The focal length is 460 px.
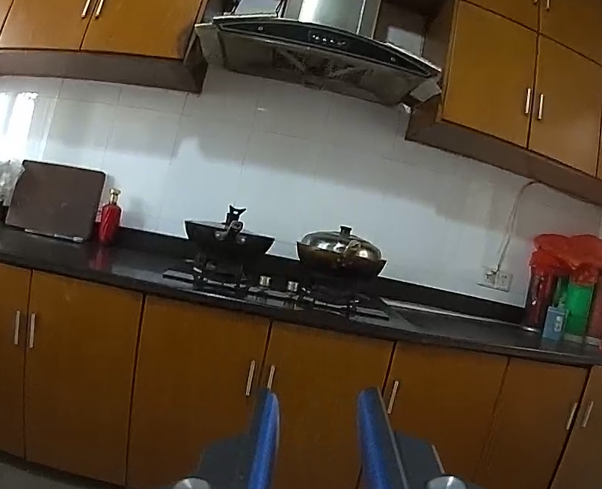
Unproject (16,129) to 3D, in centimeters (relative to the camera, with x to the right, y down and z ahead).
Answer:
(-132.1, -56.6, 180.8)

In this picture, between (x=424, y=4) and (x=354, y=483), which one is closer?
(x=354, y=483)

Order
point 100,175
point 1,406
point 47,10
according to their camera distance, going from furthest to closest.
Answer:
point 100,175, point 47,10, point 1,406

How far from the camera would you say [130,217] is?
6.094ft

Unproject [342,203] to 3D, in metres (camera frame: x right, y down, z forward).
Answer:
(0.172, -0.173, 1.937)

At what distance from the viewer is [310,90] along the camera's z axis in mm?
1915

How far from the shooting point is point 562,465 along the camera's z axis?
1440 mm

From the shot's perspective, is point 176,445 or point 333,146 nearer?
point 176,445

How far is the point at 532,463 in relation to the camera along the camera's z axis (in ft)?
4.684

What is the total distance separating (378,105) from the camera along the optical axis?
6.377 feet

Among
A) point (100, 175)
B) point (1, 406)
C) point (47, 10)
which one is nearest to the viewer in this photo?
point (1, 406)

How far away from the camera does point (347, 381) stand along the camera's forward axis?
1.357 metres

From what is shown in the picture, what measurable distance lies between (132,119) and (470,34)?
143.0 centimetres

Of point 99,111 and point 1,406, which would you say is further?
point 99,111

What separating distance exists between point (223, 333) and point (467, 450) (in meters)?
0.925

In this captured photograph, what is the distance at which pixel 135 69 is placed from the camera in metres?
1.632

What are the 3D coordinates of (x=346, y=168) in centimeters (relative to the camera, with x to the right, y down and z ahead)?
(19.2, -32.4, 193.6)

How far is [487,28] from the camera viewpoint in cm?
158.4

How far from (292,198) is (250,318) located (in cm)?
72.6

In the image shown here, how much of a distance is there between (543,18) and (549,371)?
1.456 metres

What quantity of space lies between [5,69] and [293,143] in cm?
138.6

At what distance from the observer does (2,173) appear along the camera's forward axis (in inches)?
66.95

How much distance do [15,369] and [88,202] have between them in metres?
0.778
